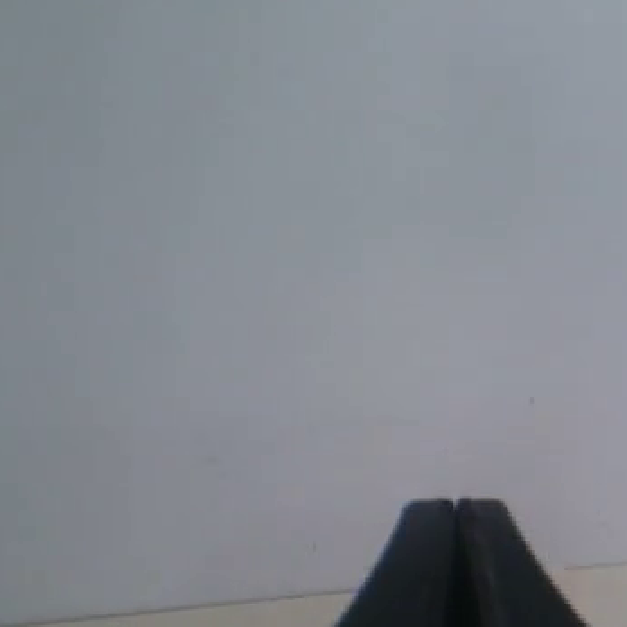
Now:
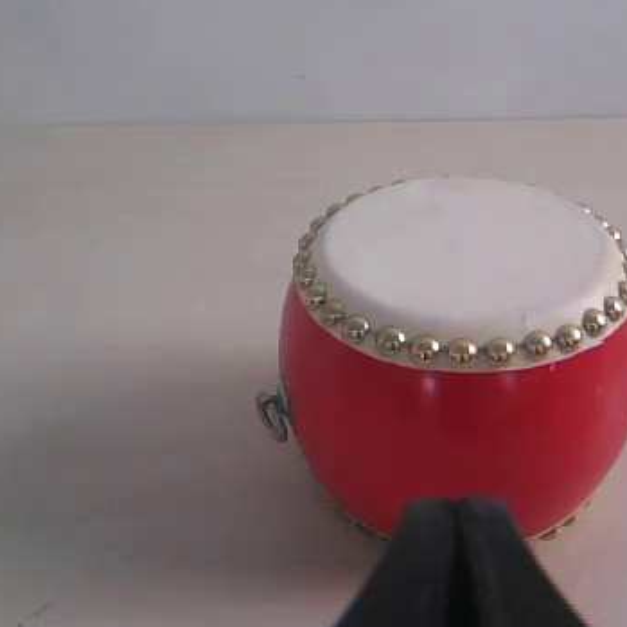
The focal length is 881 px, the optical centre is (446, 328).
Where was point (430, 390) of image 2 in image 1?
out of view
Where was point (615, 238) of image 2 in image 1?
out of view
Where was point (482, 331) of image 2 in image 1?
out of view
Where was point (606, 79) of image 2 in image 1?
[271, 569]
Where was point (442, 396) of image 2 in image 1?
out of view
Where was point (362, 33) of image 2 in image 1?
out of view
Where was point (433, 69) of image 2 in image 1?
[79, 575]
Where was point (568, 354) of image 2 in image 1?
out of view
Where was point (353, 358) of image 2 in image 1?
out of view
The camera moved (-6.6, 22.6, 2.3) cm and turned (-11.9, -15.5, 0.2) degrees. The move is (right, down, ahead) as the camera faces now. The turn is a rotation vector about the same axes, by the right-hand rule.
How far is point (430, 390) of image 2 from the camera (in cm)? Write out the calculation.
Match in image 1: out of view, so can't triangulate
Estimated depth ≈ 27.7 cm
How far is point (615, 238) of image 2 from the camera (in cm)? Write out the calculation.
Match in image 1: out of view, so can't triangulate
Estimated depth ≈ 33.1 cm
